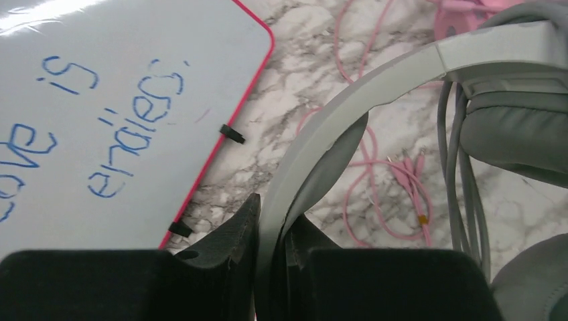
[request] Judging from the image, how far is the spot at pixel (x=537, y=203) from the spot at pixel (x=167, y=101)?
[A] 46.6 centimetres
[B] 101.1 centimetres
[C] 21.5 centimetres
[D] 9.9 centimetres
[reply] A
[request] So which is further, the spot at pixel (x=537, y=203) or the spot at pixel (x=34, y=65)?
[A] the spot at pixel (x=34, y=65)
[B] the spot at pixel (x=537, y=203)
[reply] B
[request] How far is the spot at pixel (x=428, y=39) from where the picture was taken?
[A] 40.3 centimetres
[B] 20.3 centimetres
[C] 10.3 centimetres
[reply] A
